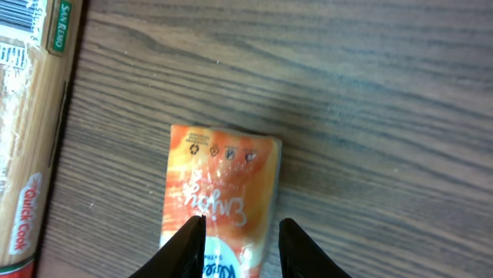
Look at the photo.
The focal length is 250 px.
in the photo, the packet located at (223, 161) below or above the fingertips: above
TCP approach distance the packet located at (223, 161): 0.9 in
